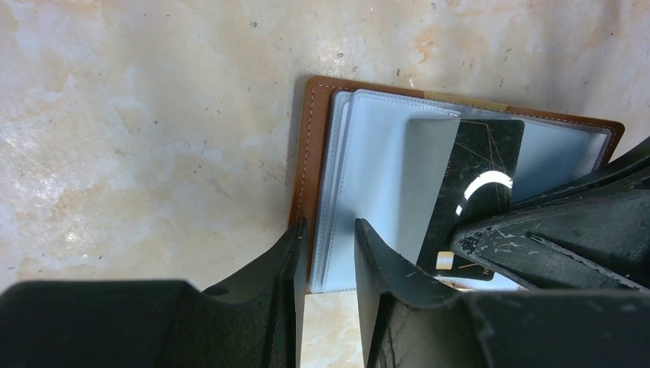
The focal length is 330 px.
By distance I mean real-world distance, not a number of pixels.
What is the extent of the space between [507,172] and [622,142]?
0.406 ft

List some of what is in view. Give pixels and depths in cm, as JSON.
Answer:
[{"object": "black credit card", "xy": [475, 184], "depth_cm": 16.0}]

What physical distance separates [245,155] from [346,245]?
0.064m

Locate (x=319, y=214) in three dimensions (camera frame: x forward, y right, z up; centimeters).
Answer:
(15.0, -0.5, -1.4)

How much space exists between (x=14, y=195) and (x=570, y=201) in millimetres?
219

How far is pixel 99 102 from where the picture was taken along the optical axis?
4.49 inches

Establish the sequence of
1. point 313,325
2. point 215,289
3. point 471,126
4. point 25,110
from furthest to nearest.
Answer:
point 313,325 > point 471,126 > point 25,110 > point 215,289

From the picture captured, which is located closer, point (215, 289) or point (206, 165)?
point (215, 289)

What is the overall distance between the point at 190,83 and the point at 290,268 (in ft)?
0.260

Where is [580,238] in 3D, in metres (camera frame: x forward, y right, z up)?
(0.145, 0.111, -0.024)

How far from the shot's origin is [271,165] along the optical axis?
14.2cm

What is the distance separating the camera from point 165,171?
0.128 metres

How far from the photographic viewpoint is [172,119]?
4.86 inches

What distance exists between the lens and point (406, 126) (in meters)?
0.148

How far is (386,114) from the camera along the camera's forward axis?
0.143 metres

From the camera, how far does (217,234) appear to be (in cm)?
14.3

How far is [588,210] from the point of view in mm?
141
